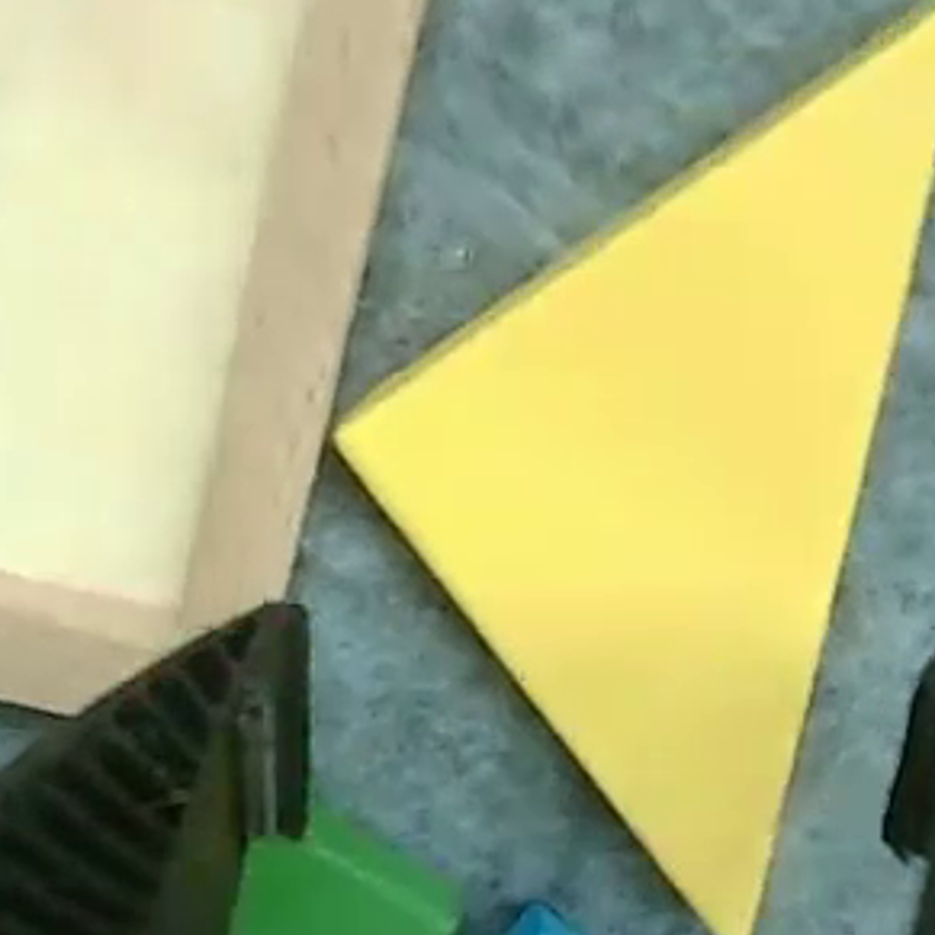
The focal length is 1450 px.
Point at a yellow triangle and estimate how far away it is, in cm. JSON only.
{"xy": [689, 438], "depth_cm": 13.3}
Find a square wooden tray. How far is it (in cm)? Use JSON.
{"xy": [332, 216], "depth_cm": 12.8}
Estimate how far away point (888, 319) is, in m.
0.131
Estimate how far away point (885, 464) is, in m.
0.142
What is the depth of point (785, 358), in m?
0.132
